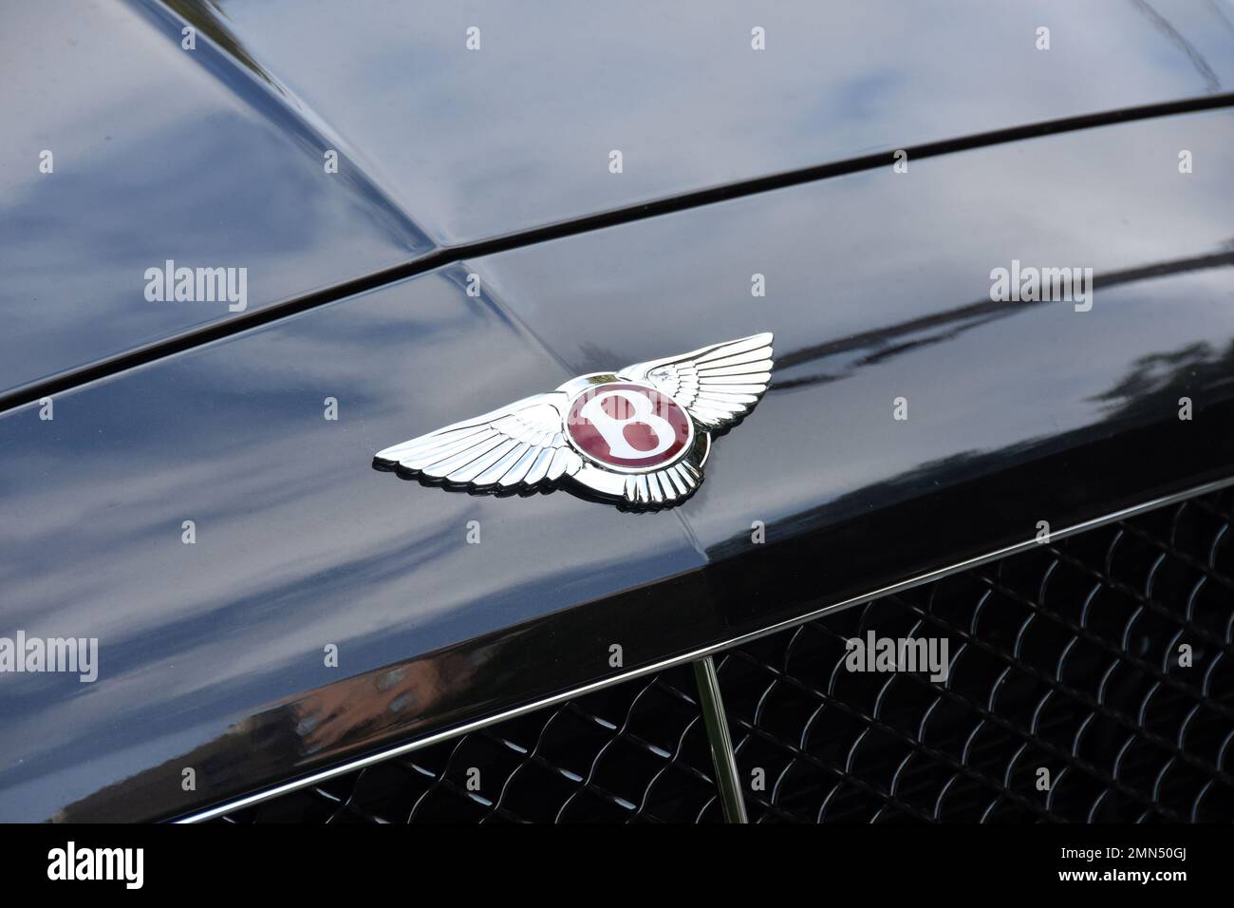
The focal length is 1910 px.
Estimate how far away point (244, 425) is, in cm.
97.1
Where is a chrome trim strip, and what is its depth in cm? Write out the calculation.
Location: (719, 740)
Endpoints: (702, 657), (737, 822)
Size in pixels = √((737 − 702)² + (822 − 657)²) = 169 px
Real size ≈ 8.7 cm
Depth = focal length × real size ÷ size in pixels = 1910 × 8.7 ÷ 169 = 98.3 cm
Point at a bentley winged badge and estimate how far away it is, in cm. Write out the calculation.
Location: (600, 428)
Endpoints: (378, 466), (766, 388)
Size in pixels = √((766 − 378)² + (466 − 388)²) = 396 px
Real size ≈ 20.3 cm
Depth = focal length × real size ÷ size in pixels = 1910 × 20.3 ÷ 396 = 97.9 cm
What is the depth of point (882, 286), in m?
1.05
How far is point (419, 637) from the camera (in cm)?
92.5
